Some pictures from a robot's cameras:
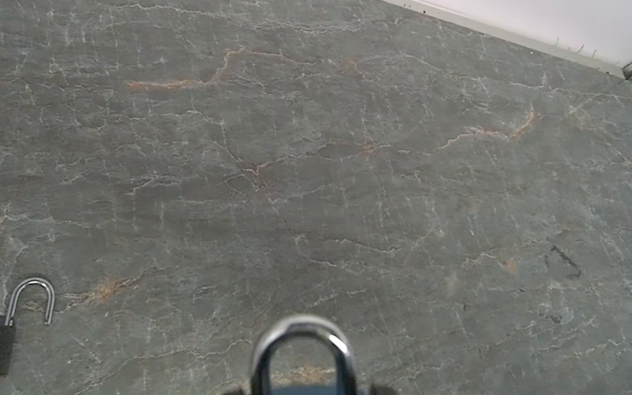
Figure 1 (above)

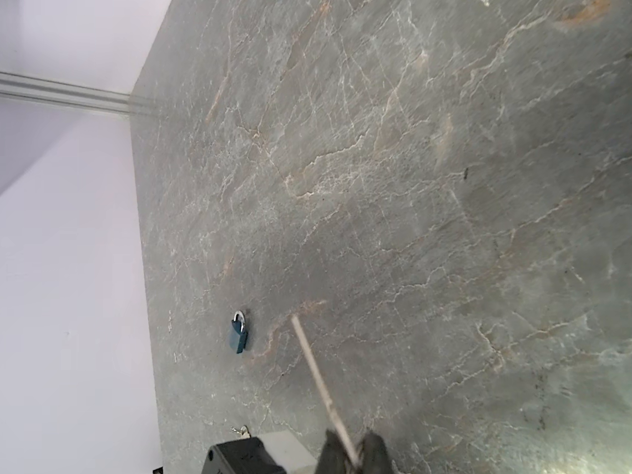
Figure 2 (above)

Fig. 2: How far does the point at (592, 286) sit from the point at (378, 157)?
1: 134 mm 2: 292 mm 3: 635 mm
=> 1
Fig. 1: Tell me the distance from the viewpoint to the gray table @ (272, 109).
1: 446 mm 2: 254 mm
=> 1
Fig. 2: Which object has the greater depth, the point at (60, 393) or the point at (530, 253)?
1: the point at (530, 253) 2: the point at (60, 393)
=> 2
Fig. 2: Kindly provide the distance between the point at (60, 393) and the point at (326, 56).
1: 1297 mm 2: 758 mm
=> 2
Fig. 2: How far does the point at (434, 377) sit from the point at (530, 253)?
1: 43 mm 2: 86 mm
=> 2
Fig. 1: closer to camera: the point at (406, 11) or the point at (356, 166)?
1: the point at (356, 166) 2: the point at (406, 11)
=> 1
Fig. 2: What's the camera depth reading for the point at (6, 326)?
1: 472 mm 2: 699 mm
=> 2
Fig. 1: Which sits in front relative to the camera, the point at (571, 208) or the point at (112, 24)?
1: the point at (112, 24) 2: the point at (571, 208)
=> 1
